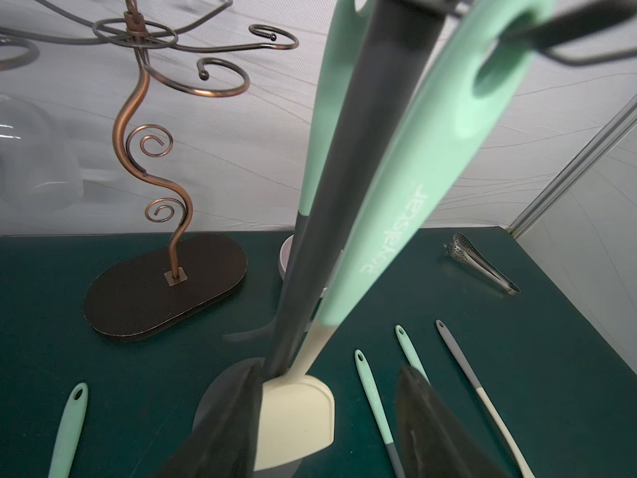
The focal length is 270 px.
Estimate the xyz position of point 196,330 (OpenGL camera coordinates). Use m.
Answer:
(-0.171, -0.120, -0.390)

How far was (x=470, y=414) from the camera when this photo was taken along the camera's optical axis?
39.8cm

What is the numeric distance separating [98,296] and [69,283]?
6.4 centimetres

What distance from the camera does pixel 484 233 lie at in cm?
72.0

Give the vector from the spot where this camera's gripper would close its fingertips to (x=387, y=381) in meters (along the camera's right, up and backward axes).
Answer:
(0.100, -0.151, -0.307)

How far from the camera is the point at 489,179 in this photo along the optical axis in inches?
24.08

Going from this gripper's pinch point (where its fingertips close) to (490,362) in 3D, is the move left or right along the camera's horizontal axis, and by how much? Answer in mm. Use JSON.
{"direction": "right", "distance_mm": 297}

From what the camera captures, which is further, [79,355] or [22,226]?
[22,226]

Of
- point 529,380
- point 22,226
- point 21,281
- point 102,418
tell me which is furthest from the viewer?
point 529,380

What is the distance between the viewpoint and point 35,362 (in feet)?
1.077

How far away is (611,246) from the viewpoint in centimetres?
58.6

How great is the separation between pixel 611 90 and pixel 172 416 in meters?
0.907

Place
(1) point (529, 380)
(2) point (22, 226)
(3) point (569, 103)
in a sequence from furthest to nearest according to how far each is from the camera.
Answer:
(3) point (569, 103), (1) point (529, 380), (2) point (22, 226)

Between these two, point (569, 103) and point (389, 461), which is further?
point (569, 103)

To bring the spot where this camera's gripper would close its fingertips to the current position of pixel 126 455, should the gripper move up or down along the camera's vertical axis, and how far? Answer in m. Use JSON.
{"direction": "down", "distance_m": 0.164}

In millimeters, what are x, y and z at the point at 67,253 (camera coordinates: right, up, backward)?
(-377, -19, -420)

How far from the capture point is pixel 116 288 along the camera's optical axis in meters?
0.382

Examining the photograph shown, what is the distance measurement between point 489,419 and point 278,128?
521 millimetres

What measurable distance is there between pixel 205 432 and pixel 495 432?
0.488m

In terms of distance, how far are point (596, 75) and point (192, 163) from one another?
733 mm

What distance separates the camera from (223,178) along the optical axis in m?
0.438

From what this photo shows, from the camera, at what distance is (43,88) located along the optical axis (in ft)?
0.936

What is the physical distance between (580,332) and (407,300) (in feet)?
1.331

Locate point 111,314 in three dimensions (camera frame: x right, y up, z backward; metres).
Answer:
(-0.266, -0.090, -0.360)

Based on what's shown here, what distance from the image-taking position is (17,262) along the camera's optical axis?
1.297 feet

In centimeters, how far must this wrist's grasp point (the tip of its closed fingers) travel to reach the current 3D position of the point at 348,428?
31.6

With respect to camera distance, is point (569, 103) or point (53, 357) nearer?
point (53, 357)
